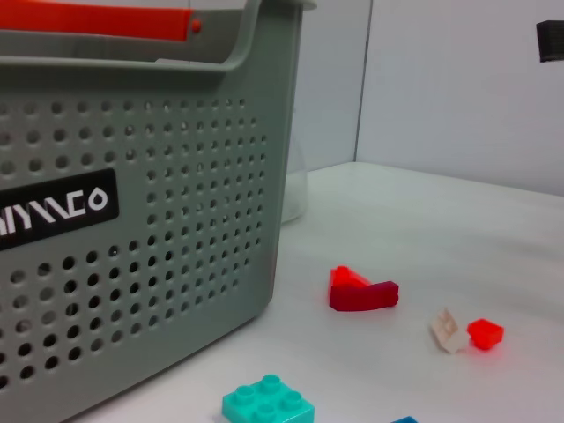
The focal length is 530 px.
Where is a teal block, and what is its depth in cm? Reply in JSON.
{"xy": [266, 408], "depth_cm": 24.7}
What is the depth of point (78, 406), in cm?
23.7
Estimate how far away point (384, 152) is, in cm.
89.0
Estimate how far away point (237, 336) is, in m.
0.327
